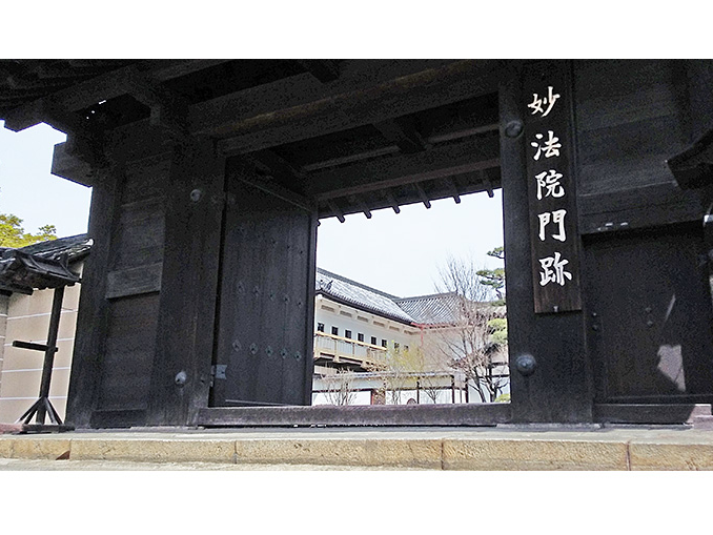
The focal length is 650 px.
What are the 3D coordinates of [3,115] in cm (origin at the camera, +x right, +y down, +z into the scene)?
(-304, -132, 561)

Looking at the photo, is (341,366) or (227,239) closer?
(227,239)

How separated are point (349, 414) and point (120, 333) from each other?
243cm

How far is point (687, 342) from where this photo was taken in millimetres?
3775

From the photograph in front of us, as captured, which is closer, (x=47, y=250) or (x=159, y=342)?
(x=159, y=342)

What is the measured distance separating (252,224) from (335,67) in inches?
76.8

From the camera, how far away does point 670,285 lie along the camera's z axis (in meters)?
3.88

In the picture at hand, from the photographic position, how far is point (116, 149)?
628 cm

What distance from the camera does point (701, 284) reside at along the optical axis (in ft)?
12.4

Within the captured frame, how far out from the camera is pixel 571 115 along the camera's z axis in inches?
166

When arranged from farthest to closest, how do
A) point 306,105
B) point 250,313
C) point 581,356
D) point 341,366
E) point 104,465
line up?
point 341,366, point 250,313, point 306,105, point 581,356, point 104,465

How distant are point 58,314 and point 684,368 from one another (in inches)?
199

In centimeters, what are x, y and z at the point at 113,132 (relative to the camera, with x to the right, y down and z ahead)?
(-238, -131, 635)

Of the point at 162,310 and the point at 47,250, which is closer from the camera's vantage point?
the point at 162,310

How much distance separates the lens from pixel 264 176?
6563 mm

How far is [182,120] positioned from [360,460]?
3925mm

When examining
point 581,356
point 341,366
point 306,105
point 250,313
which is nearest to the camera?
point 581,356

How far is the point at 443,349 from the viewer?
22340mm

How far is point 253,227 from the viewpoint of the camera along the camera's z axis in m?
6.31

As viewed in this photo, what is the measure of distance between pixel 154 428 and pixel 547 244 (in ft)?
11.0

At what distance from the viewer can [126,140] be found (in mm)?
6287

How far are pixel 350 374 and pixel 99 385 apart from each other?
1753 centimetres

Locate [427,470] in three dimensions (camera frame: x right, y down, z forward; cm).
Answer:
(27, 78, 251)
